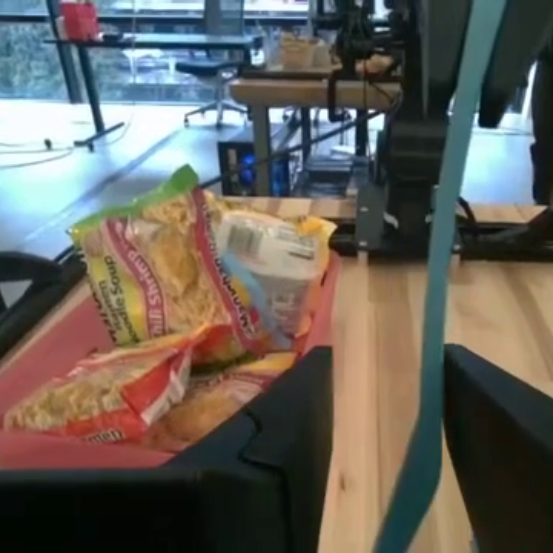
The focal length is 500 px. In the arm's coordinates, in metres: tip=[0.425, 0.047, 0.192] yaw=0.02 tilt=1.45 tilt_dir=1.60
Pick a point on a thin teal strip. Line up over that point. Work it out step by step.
Thin teal strip: pixel (444, 231)
Spot straight below the gripper: below the picture
Offset right in the picture ≈ 0.009 m
Offset up in the picture ≈ 0.002 m
Picture right, in the arm's axes = (cos(yaw), sin(yaw)) = (cos(0.02), sin(0.02)) = (1.000, 0.020)
Picture up, in the arm's axes = (-sin(yaw), cos(yaw)) = (-0.020, 1.000)
Move = offset right × picture right + offset up × picture up = 0.009 × (1.000, 0.020) + 0.002 × (-0.020, 1.000) = (0.009, 0.002) m
Goal = tip + move = (0.425, 0.047) + (0.009, 0.002) = (0.434, 0.049) m
Distance to move = √(0.009² + 0.002²) = 0.009 m
Already lined up (within 0.02 m)? 0.009 < 0.02, so yes
